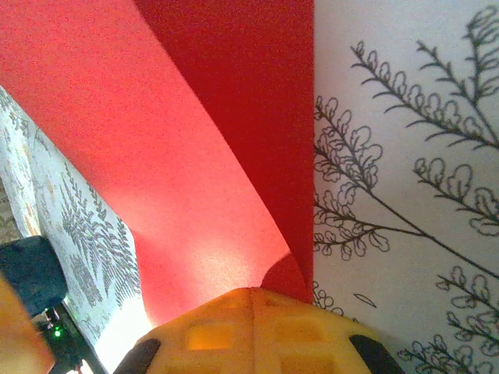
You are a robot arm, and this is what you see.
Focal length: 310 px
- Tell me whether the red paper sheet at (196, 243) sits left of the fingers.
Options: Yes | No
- Yes
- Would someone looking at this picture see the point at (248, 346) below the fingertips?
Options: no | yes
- yes
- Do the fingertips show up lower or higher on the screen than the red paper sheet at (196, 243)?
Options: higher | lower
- lower
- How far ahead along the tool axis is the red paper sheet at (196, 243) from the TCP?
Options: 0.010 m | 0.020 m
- 0.020 m
